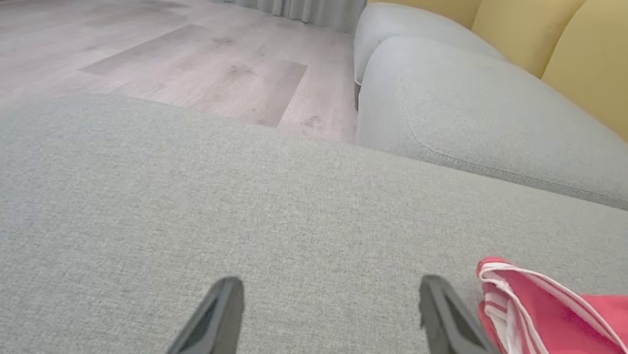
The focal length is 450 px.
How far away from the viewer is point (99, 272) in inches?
9.73

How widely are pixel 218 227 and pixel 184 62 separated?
187.3cm

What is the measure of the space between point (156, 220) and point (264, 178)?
0.341 feet

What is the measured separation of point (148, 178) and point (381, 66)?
1.096 meters

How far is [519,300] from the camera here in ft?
0.792

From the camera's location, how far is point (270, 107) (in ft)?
5.722

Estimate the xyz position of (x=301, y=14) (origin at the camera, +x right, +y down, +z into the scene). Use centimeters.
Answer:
(-9.6, -126.2, 376.4)

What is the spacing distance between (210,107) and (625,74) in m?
1.241

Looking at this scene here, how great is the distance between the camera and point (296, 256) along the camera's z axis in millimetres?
287

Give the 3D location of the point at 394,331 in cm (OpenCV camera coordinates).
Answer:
(4.6, 8.8, 24.4)

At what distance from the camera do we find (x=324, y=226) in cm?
32.4

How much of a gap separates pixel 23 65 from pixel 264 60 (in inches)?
42.01

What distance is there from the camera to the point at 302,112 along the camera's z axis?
178.1 centimetres

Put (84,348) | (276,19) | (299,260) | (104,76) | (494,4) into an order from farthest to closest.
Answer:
(276,19) → (494,4) → (104,76) → (299,260) → (84,348)

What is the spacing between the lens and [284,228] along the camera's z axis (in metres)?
0.313

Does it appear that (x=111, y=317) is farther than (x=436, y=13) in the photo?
No

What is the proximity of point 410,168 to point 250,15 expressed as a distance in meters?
3.234

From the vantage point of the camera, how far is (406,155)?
2.417 feet

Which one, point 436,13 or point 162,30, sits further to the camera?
point 436,13

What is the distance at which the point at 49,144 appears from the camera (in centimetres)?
37.5

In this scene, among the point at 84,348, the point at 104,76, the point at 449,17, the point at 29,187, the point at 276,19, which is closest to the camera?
the point at 84,348

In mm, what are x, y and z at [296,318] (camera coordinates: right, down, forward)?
(-10, 79, 240)

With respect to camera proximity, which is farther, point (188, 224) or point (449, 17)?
point (449, 17)
